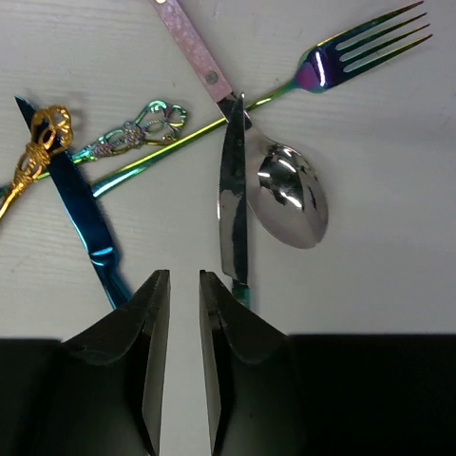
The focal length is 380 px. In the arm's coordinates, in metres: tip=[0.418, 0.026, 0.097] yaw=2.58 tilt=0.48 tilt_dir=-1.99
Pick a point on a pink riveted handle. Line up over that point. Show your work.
Pink riveted handle: pixel (179, 24)
Where the gripper would land: (196, 204)
Error right in the picture ≈ -0.009 m
Error up in the picture ≈ 0.101 m
Picture right, in the arm's axes = (cos(yaw), sin(yaw)) = (cos(2.58), sin(2.58)) = (-0.846, 0.533)
Picture up, in the arm's axes = (-sin(yaw), cos(yaw)) = (-0.533, -0.846)
Move = error right × picture right + error up × picture up = -0.009 × (-0.846, 0.533) + 0.101 × (-0.533, -0.846) = (-0.046, -0.090) m
New position = tip + move = (0.418, 0.026) + (-0.046, -0.090) = (0.372, -0.064) m
Length of the move = √((-0.046)² + (-0.090)²) = 0.101 m
Already lined up (within 0.02 m)? 0.101 ≥ 0.02, so no
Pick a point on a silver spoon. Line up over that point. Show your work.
Silver spoon: pixel (286, 195)
Where the gripper would land: (196, 204)
Error right in the picture ≈ 0.050 m
Error up in the picture ≈ 0.014 m
Picture right, in the arm's axes = (cos(yaw), sin(yaw)) = (cos(2.58), sin(2.58)) = (-0.846, 0.533)
Picture up, in the arm's axes = (-sin(yaw), cos(yaw)) = (-0.533, -0.846)
Move = error right × picture right + error up × picture up = 0.050 × (-0.846, 0.533) + 0.014 × (-0.533, -0.846) = (-0.050, 0.015) m
New position = tip + move = (0.418, 0.026) + (-0.050, 0.015) = (0.368, 0.041) m
Length of the move = √((-0.050)² + 0.015²) = 0.052 m
Already lined up (within 0.02 m)? 0.052 ≥ 0.02, so no
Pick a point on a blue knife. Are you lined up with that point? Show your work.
Blue knife: pixel (73, 187)
Where the gripper would land: (196, 204)
Error right in the picture ≈ -0.076 m
Error up in the picture ≈ 0.011 m
Picture right, in the arm's axes = (cos(yaw), sin(yaw)) = (cos(2.58), sin(2.58)) = (-0.846, 0.533)
Picture up, in the arm's axes = (-sin(yaw), cos(yaw)) = (-0.533, -0.846)
Move = error right × picture right + error up × picture up = -0.076 × (-0.846, 0.533) + 0.011 × (-0.533, -0.846) = (0.058, -0.050) m
New position = tip + move = (0.418, 0.026) + (0.058, -0.050) = (0.476, -0.024) m
Length of the move = √(0.058² + (-0.050)²) = 0.077 m
Lined up (within 0.02 m)? 0.077 ≥ 0.02, so no
